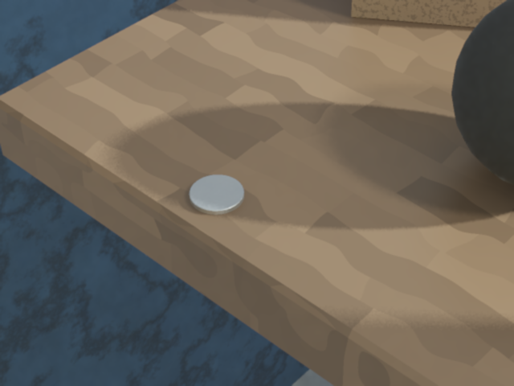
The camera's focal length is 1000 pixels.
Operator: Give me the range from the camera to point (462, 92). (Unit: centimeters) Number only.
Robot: 31.4
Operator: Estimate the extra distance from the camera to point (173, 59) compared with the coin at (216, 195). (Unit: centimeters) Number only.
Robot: 6.5
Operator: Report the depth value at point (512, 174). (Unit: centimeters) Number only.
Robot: 31.2
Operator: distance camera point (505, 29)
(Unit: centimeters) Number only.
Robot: 30.3
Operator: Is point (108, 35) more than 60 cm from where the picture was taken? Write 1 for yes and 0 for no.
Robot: 1
